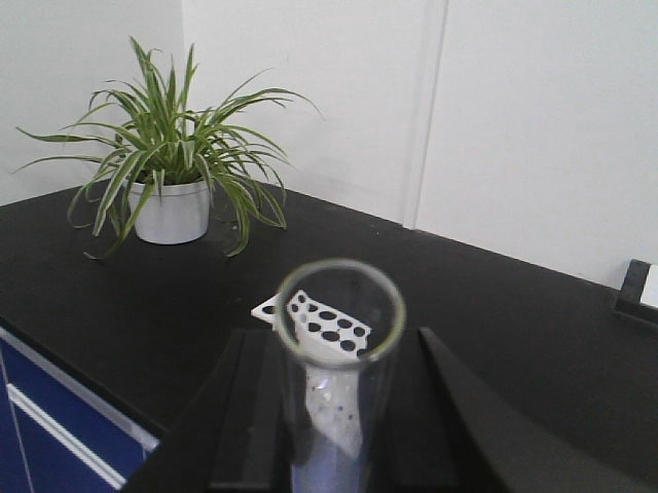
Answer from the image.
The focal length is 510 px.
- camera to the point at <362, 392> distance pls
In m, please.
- 0.084 m
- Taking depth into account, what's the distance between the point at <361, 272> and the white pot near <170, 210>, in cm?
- 90.7 cm
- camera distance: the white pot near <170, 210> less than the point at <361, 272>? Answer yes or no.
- no
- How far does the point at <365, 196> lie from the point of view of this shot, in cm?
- 120.8 cm
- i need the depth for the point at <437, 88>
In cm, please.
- 103.0 cm
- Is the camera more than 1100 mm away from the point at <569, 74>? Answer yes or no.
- no
